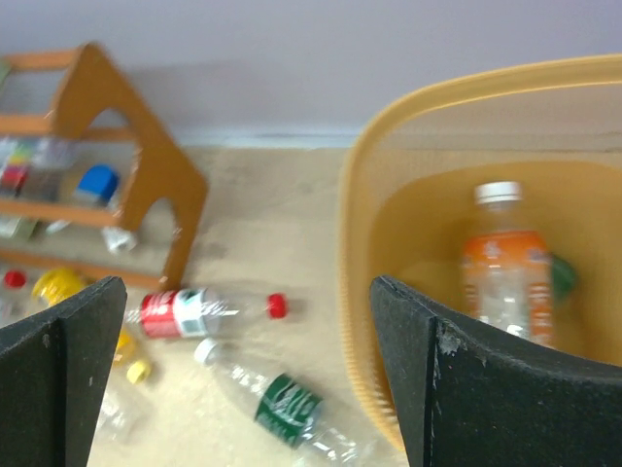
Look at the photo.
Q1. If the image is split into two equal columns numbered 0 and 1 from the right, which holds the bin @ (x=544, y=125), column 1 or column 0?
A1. column 0

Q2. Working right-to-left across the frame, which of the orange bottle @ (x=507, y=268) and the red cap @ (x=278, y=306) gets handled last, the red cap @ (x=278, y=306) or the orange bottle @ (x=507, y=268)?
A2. the red cap

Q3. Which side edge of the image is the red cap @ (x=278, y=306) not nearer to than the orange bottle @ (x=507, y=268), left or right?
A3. right

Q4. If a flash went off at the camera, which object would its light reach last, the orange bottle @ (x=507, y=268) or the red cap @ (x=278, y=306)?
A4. the red cap

